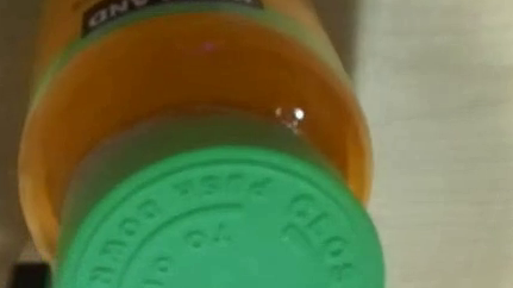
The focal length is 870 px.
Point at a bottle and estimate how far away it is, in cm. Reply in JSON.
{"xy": [196, 156], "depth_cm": 17.6}
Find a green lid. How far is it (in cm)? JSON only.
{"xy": [217, 260], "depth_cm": 18.6}
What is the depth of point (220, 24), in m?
0.21
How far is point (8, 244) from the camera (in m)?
0.41
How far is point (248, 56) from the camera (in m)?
0.21
